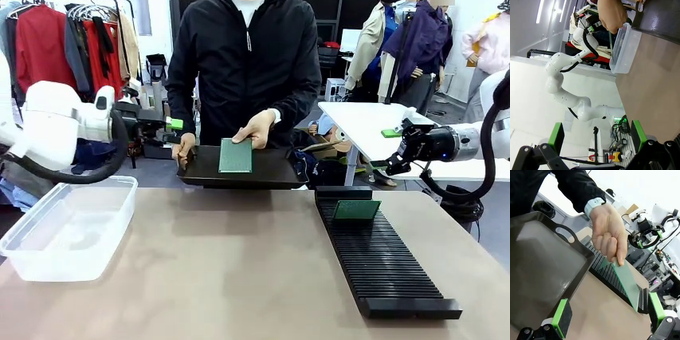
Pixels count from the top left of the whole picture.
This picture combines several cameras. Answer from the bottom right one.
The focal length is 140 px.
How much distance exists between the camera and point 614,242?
31.8 cm

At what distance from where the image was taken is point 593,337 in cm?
39.0

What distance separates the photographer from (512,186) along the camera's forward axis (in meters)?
0.29

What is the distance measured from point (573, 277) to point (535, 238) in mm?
177

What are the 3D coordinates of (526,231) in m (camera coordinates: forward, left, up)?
(0.426, 0.225, 0.077)

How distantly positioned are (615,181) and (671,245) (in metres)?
2.27

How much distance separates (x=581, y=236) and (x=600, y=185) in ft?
11.06

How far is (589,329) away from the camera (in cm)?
40.4

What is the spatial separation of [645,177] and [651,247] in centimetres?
214.1

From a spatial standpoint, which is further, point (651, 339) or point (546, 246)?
point (546, 246)

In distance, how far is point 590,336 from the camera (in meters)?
0.39

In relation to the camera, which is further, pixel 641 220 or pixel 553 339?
pixel 641 220

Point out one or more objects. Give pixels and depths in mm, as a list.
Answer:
- tray (528, 269): 345 mm

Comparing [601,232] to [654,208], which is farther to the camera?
[654,208]

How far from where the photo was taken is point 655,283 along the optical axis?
270.2cm

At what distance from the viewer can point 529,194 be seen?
1.239 ft

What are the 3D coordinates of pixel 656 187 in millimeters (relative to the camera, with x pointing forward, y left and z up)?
(3243, -1616, 1810)

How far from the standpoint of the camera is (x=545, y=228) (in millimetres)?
509
